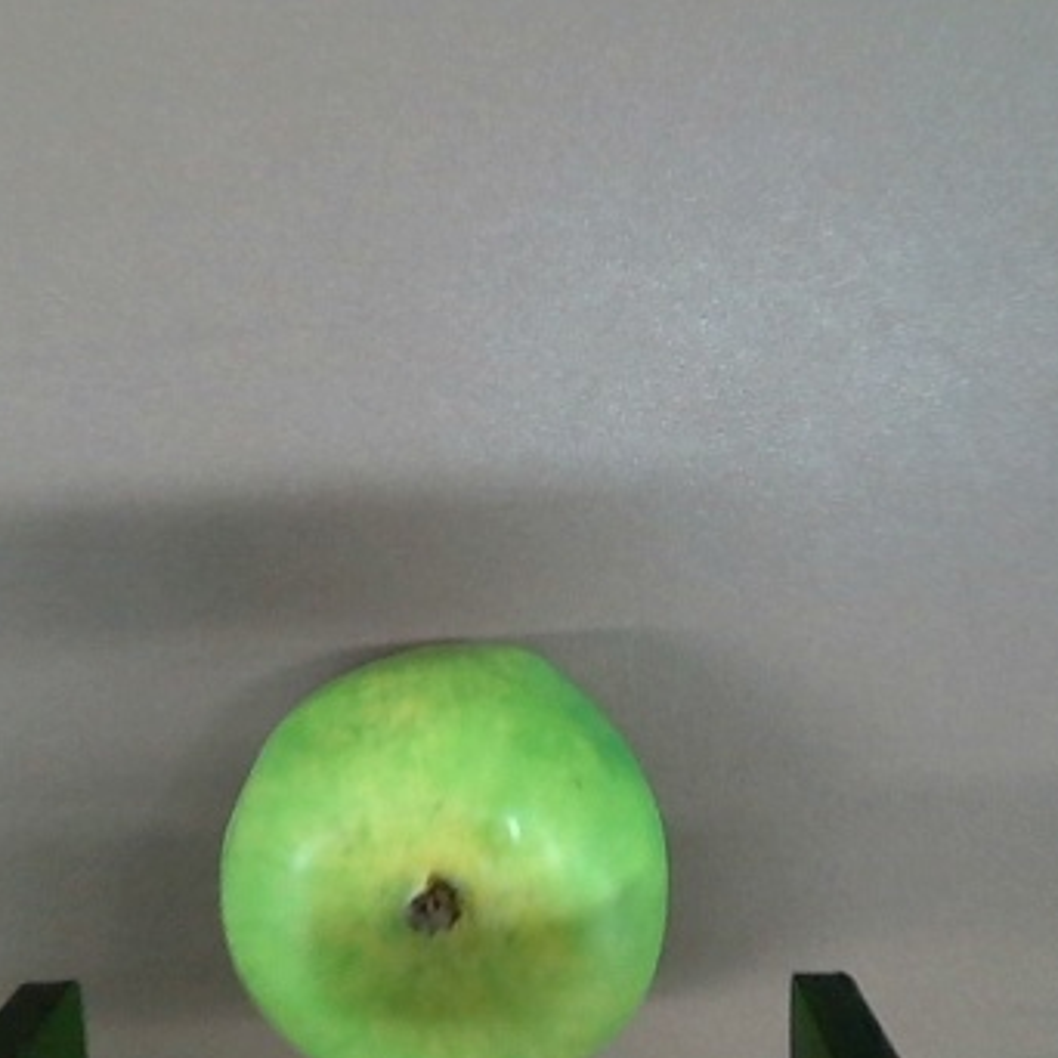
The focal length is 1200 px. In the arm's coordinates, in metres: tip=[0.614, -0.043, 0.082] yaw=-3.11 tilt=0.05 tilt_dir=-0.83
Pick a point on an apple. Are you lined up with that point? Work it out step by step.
Apple: pixel (443, 870)
Going straight down, the gripper lands at: (450, 939)
Error right in the picture ≈ -0.001 m
Error up in the picture ≈ 0.010 m
Picture right, in the arm's axes = (cos(yaw), sin(yaw)) = (cos(-3.11), sin(-3.11)) = (-1.000, -0.032)
Picture up, in the arm's axes = (-sin(yaw), cos(yaw)) = (0.032, -1.000)
Move = error right × picture right + error up × picture up = -0.001 × (-1.000, -0.032) + 0.010 × (0.032, -1.000) = (0.001, -0.010) m
Target = tip + move = (0.614, -0.043) + (0.001, -0.010) = (0.615, -0.053) m
Distance to move = √(0.001² + (-0.010)²) = 0.010 m
Lined up (within 0.02 m)? 0.010 < 0.02, so yes
